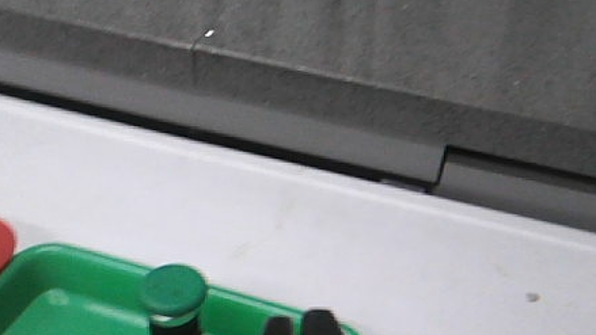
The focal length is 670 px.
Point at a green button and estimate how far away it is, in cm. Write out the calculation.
Position in the image: (175, 289)
Edges: (145, 308), (203, 279)
Apparent size = √((203 − 145)² + (308 − 279)²) = 65 px
Actual size ≈ 3.5 cm
Depth = focal length × actual size / apparent size = 670 × 3.5 / 65 = 36.1 cm
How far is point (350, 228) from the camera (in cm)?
54.1
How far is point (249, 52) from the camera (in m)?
0.561
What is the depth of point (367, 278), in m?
0.496
